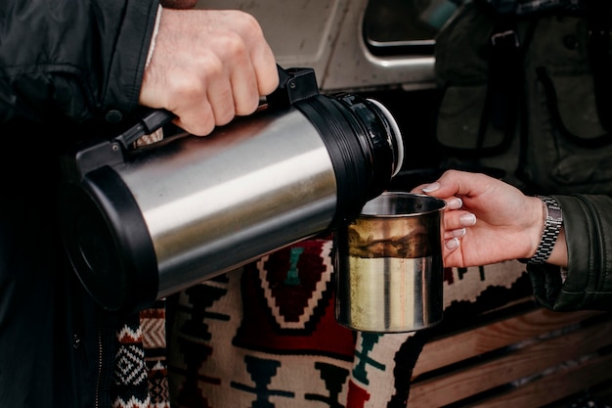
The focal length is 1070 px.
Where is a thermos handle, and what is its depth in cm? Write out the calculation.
Pixel: (277, 99)
Edges: (114, 138), (316, 79)
Apparent size = sqrt((316 - 114)**2 + (138 - 79)**2) = 210 px
Actual size ~ 14.6 cm
Distance from the camera = focal length * actual size / apparent size = 1070 * 14.6 / 210 = 74.4 cm
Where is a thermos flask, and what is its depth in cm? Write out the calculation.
Pixel: (220, 191)
Edges: (65, 247), (396, 129)
Apparent size = sqrt((396 - 65)**2 + (247 - 129)**2) = 351 px
Actual size ~ 23.1 cm
Distance from the camera = focal length * actual size / apparent size = 1070 * 23.1 / 351 = 70.4 cm
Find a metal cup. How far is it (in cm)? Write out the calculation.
Pixel: (391, 265)
Edges: (376, 332), (408, 193)
Apparent size = sqrt((408 - 376)**2 + (332 - 193)**2) = 143 px
Actual size ~ 10.8 cm
Distance from the camera = focal length * actual size / apparent size = 1070 * 10.8 / 143 = 80.8 cm
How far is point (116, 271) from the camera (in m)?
0.679
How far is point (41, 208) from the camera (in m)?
0.799
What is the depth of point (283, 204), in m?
0.720
